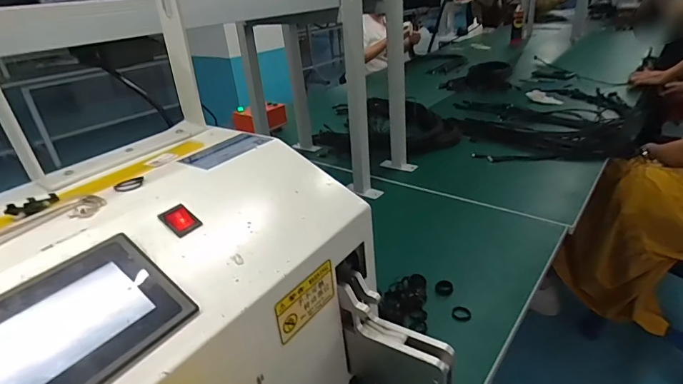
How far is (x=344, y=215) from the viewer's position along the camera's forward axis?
416mm

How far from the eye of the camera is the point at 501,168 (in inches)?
38.74

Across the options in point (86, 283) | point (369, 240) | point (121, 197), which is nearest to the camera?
point (86, 283)

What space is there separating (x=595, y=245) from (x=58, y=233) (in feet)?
4.101

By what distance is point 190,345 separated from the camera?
28.7 centimetres

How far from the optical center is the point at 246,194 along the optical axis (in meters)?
0.404

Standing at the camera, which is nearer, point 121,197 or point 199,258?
point 199,258

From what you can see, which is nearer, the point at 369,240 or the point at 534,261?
the point at 369,240

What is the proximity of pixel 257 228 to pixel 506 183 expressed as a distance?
77.5 cm

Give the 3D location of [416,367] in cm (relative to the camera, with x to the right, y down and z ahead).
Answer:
(7.6, 17.9, 40.4)

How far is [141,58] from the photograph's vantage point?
61.2cm

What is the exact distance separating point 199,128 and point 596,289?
125.8 cm

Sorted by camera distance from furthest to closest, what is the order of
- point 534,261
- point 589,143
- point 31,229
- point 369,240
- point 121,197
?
1. point 589,143
2. point 534,261
3. point 369,240
4. point 121,197
5. point 31,229

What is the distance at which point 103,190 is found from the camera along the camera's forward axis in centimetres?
39.1

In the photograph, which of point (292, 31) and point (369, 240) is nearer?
point (369, 240)

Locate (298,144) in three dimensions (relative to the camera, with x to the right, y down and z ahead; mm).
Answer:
(-128, -143, 1200)

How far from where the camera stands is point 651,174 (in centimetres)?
108.0

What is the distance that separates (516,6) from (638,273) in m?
1.720

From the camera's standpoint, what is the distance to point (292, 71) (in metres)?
1.097

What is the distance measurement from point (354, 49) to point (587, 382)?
5.276ft

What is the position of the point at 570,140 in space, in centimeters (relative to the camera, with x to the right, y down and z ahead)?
(57.8, -12.9, 100.6)

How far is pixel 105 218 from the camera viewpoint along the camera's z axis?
1.133 feet

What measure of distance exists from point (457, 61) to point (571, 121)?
77.9 cm
